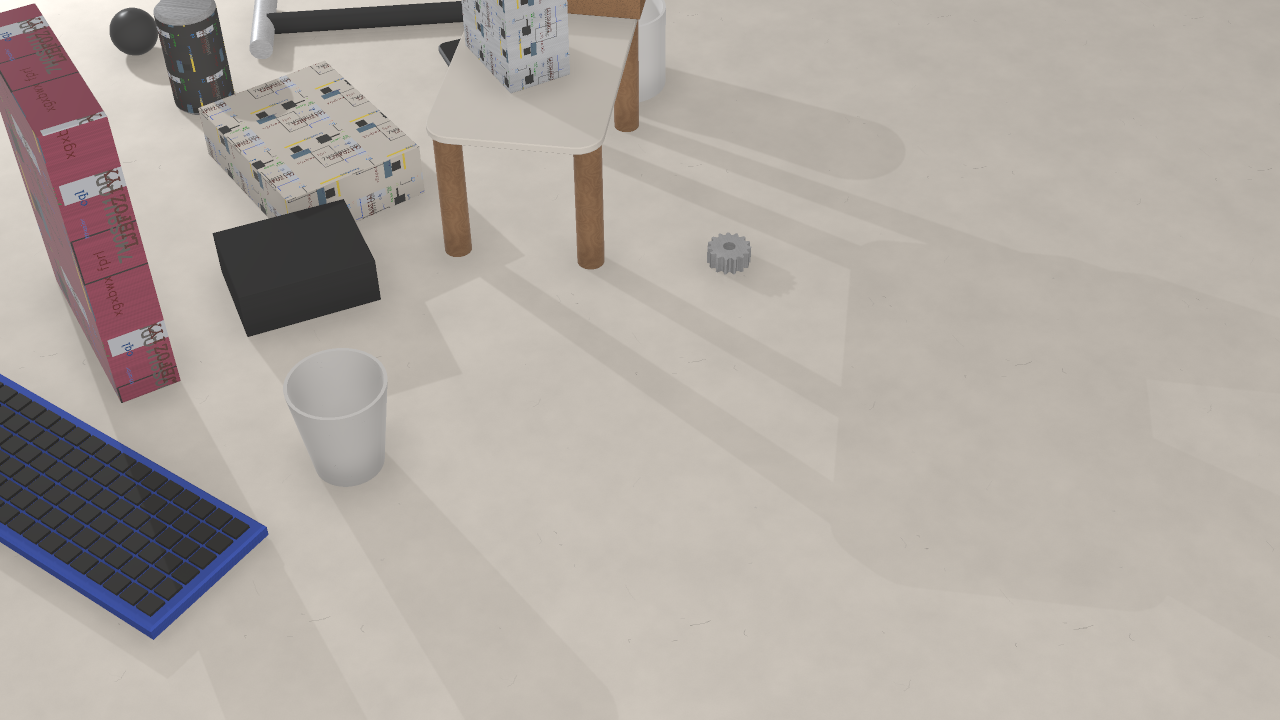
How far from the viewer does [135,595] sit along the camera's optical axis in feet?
4.19

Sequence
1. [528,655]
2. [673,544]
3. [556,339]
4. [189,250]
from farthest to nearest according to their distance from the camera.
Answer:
[189,250], [556,339], [673,544], [528,655]

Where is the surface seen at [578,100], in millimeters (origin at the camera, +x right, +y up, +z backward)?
(-59, 247, -1530)

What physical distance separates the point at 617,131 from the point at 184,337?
1.723 ft

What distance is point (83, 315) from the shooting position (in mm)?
1466

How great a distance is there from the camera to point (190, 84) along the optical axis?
175.6cm

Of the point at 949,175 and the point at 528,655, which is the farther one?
the point at 949,175

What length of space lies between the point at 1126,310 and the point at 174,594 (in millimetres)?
910

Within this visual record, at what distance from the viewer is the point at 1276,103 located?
1798mm

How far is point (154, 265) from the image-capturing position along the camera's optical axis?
5.249ft

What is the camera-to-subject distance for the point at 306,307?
152.8cm

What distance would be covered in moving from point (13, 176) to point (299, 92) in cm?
31.6

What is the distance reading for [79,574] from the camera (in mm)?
1297

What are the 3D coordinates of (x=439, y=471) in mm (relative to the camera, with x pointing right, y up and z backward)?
(-174, -97, -1396)

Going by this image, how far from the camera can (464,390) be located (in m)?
1.47

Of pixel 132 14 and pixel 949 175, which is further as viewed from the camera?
pixel 132 14

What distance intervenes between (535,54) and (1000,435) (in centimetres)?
55.9
